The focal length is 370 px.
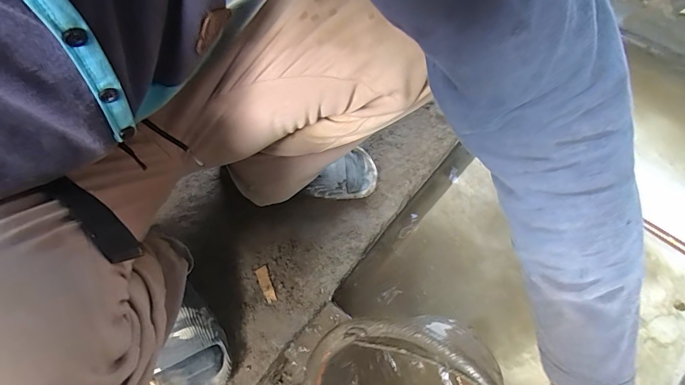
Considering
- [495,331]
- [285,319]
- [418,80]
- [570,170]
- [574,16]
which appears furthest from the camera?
[495,331]

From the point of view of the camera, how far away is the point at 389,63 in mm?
256

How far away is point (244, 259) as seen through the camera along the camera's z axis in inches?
24.57

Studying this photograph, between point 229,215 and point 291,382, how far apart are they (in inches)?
14.35

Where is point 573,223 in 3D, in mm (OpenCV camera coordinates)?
(155, 21, 246)

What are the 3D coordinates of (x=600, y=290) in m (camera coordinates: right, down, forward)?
(0.176, 0.067, 0.251)

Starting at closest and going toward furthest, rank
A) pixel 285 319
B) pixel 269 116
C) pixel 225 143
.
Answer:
pixel 269 116 < pixel 225 143 < pixel 285 319

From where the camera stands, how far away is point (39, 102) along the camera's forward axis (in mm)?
187

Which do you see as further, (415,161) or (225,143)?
(415,161)

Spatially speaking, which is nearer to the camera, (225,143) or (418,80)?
(418,80)

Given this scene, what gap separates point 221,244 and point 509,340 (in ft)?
1.74

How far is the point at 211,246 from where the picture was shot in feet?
2.11

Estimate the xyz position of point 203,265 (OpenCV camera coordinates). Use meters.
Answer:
(-0.236, 0.125, 0.627)

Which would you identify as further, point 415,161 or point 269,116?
point 415,161

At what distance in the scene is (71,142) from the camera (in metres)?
0.22

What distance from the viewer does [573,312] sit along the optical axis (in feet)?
0.85

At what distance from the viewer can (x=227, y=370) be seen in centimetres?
52.9

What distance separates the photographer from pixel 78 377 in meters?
0.16

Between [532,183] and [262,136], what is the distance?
0.795ft

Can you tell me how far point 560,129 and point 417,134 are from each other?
0.52 m

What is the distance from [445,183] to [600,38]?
0.58 metres

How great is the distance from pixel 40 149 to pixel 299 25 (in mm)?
183

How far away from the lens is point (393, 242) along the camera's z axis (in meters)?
0.74
